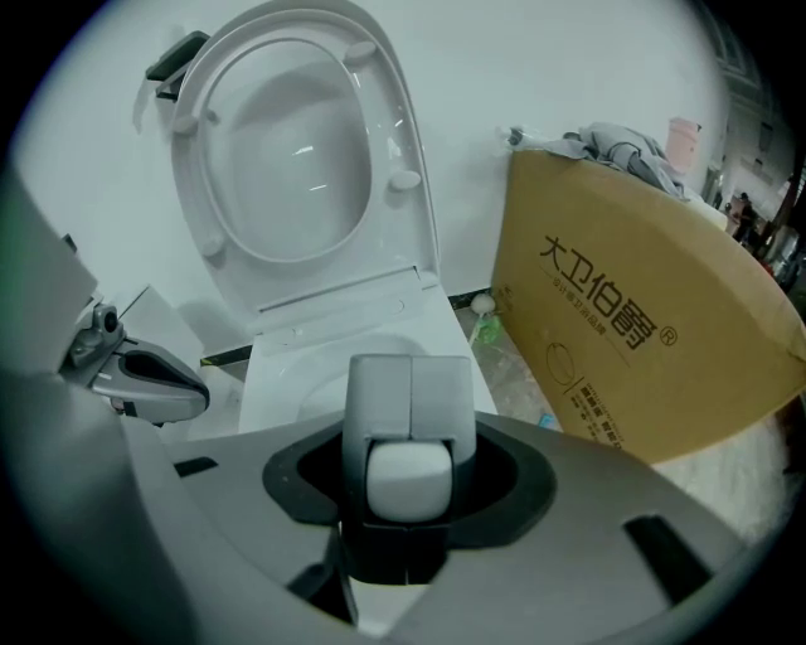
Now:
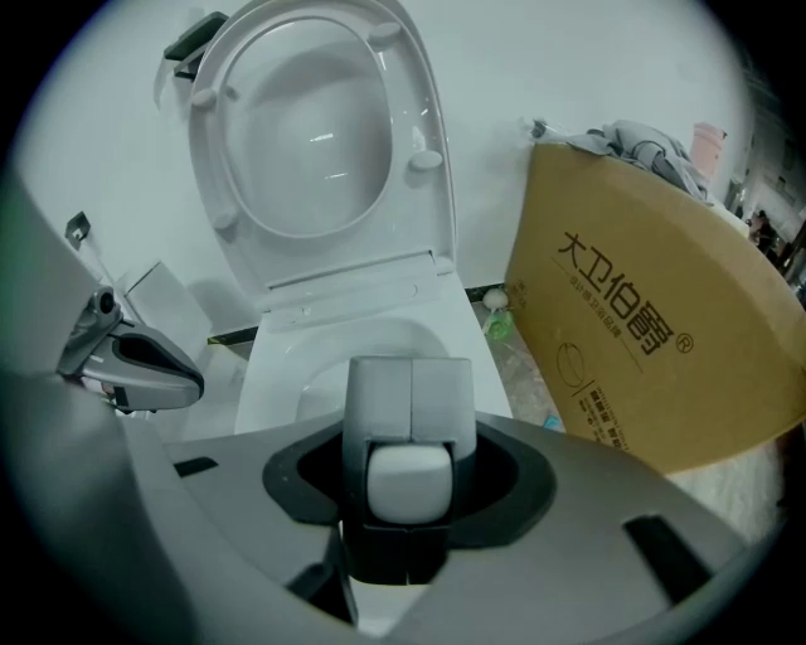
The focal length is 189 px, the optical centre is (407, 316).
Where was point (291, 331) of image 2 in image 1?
[284, 352]
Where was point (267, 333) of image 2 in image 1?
[261, 355]
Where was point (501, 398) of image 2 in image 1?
[490, 403]
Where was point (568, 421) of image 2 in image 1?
[563, 418]
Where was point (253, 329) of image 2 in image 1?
[246, 349]
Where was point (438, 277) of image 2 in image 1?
[423, 292]
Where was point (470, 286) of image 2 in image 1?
[457, 293]
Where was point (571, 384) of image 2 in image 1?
[561, 382]
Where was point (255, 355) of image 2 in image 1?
[250, 376]
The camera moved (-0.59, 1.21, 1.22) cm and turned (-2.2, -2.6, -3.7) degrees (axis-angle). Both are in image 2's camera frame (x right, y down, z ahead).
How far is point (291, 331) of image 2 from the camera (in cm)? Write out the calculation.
Same point in image 1: (284, 352)
Lens distortion: too large to triangulate
Depth ≈ 29.2 cm
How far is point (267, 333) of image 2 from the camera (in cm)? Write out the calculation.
Same point in image 1: (261, 355)
Lens distortion: too large to triangulate
Depth ≈ 29.3 cm
